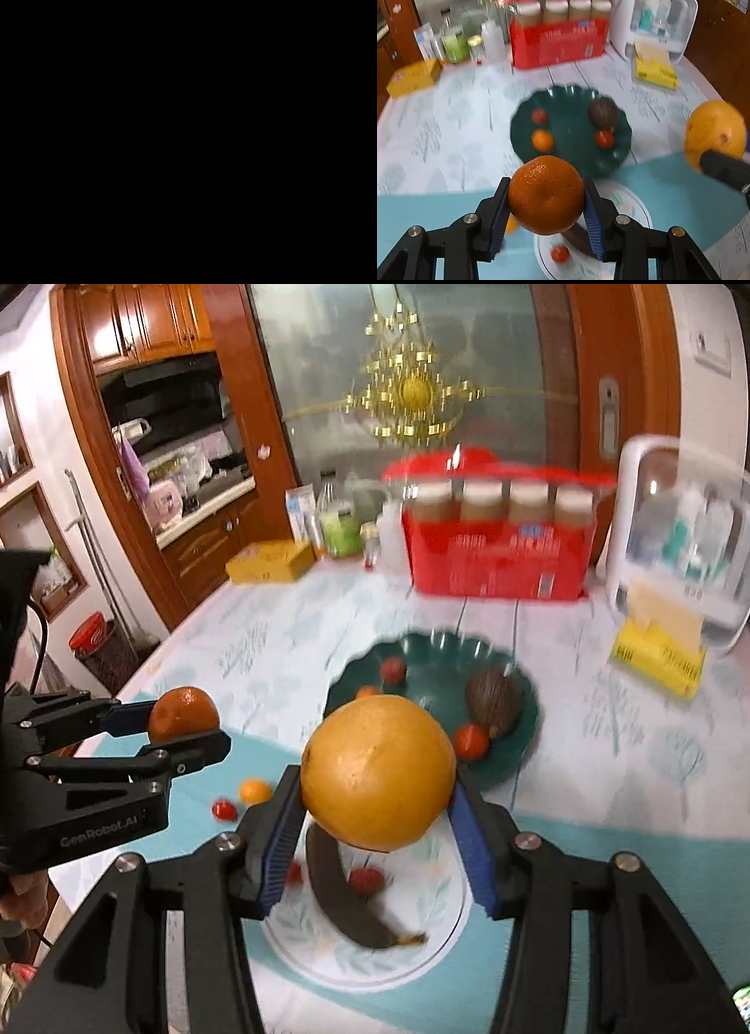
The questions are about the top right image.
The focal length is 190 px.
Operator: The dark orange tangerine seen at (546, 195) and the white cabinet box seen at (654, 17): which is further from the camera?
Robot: the white cabinet box
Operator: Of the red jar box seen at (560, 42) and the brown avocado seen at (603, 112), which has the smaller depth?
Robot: the brown avocado
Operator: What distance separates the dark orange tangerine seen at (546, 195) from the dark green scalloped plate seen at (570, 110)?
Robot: 34.0 cm
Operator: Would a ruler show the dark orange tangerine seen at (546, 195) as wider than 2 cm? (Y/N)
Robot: Y
